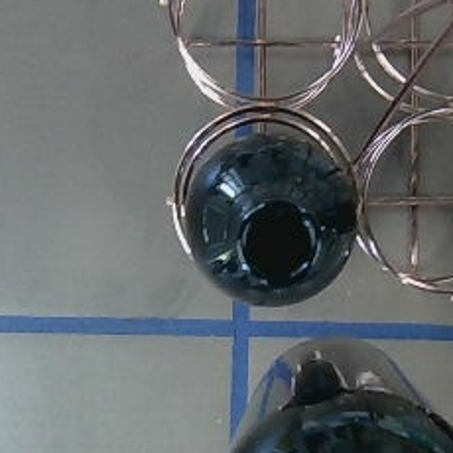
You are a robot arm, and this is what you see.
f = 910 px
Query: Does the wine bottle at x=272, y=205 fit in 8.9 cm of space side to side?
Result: yes
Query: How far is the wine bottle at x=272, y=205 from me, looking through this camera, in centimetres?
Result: Close to 27.6 cm.
